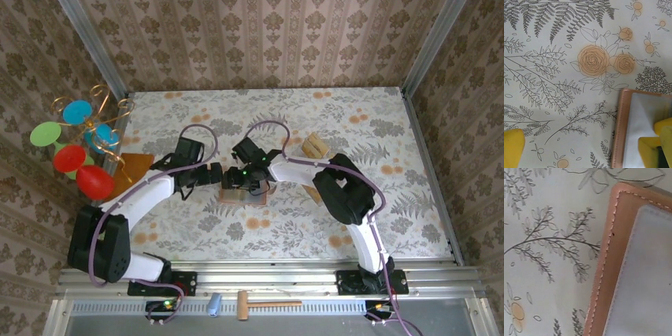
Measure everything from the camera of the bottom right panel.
How far is the card holder at (602, 298) from where the picture was taken? Tell me briefly.
Looks like 11.9 cm.
How far is the spot at (667, 179) from where the picture was taken? Tell me briefly.
Looks like 9.1 cm.
How far is the spot at (624, 311) from where the picture was taken? Tell me briefly.
Looks like 10.5 cm.
